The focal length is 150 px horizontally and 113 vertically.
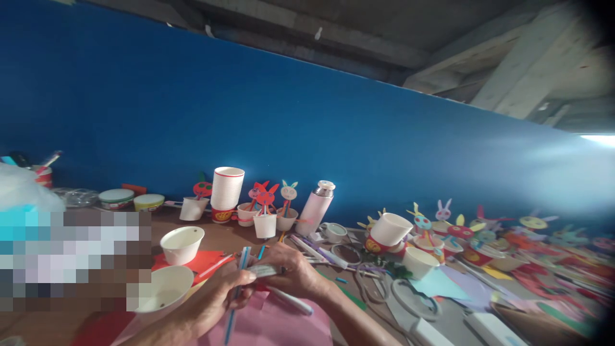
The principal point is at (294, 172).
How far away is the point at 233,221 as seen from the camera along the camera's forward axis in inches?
18.72

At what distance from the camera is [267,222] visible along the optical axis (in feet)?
1.38

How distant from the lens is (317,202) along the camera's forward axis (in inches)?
16.61

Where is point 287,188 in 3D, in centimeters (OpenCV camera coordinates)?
(-2.3, 6.7, 46.7)

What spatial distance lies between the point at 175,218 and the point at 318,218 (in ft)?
1.38

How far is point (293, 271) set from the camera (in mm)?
229

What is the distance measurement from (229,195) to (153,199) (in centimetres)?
23.6

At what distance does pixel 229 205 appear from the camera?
16.84 inches

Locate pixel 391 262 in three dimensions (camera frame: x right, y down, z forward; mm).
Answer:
(274, 337, 424)

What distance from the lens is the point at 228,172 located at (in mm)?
399

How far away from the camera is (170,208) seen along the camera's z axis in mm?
452

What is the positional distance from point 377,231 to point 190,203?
53.7 cm

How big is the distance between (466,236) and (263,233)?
24.38 inches

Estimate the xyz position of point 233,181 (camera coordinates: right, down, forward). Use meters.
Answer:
(-0.163, 0.032, 0.399)

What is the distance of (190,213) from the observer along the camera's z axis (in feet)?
1.37

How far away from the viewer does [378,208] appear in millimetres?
539

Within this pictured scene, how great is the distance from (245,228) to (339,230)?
0.975 feet

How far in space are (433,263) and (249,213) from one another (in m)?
0.51
